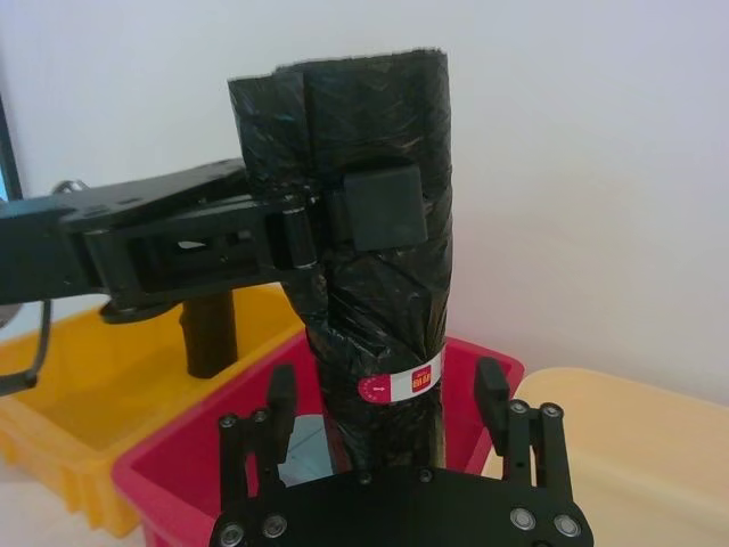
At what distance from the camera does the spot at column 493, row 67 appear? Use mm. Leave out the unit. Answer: 367
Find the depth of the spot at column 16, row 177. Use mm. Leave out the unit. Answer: 782
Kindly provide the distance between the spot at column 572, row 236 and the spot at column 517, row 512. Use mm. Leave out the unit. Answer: 320
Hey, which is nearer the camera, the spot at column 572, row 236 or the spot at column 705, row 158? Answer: spot at column 705, row 158
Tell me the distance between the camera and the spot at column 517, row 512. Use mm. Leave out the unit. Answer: 101
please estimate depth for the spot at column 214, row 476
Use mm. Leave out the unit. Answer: 310
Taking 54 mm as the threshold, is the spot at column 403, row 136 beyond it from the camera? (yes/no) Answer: yes
